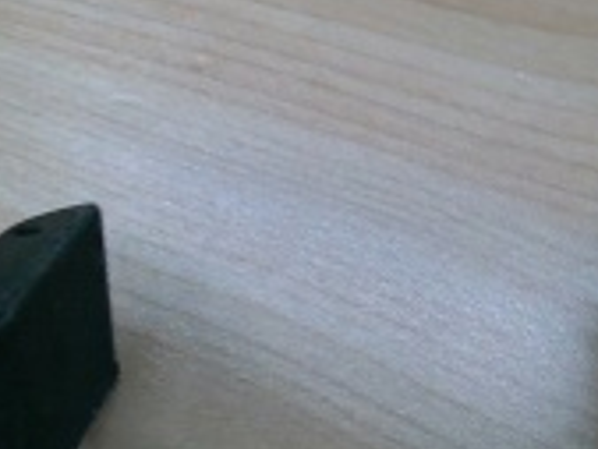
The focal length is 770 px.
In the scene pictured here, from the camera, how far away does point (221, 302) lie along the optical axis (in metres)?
0.11

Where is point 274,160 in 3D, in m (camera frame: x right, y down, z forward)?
(-0.004, -0.010, 0.119)

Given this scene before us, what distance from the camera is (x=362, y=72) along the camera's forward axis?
0.13m

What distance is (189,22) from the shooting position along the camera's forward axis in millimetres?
133

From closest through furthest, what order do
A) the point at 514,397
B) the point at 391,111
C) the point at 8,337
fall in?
the point at 8,337 < the point at 514,397 < the point at 391,111

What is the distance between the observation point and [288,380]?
103 mm

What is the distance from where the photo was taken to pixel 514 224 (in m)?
0.11

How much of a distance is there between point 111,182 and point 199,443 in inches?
1.67

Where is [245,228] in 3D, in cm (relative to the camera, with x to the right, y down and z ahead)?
(-0.8, 0.1, 11.4)

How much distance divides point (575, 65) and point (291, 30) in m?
0.05

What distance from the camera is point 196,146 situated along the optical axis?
0.396ft

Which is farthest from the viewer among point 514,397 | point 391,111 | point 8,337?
point 391,111

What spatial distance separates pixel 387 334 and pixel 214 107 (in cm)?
4.6

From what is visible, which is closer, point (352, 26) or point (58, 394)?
point (58, 394)

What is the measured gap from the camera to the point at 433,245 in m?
0.11

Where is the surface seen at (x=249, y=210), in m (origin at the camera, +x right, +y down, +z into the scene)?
(-0.007, -0.002, 0.115)

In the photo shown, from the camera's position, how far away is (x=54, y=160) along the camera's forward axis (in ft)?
0.39

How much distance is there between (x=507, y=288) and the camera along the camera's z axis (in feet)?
0.36

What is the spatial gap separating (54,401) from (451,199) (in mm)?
65

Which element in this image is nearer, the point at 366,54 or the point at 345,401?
the point at 345,401

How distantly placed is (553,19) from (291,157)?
5.4 centimetres

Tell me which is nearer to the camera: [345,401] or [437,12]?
[345,401]
